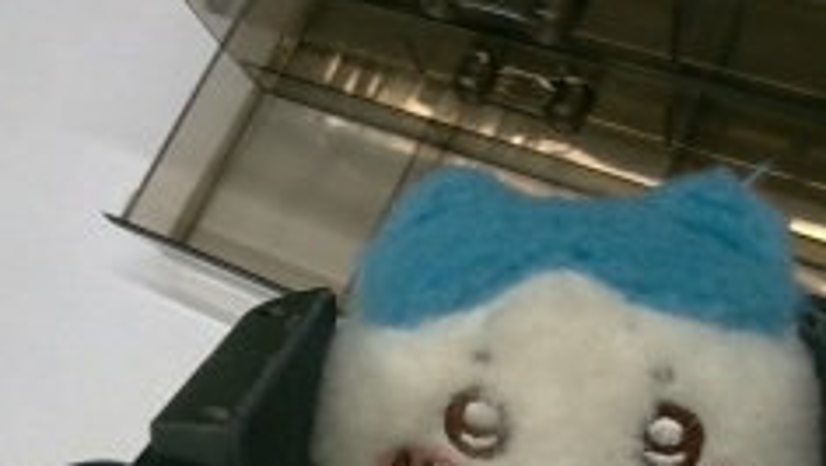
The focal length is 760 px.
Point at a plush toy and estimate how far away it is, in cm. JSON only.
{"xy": [568, 429], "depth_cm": 6.7}
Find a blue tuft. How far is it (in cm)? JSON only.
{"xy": [684, 247], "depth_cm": 7.0}
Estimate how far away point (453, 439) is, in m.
0.069
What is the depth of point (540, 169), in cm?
23.3
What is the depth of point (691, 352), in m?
0.067
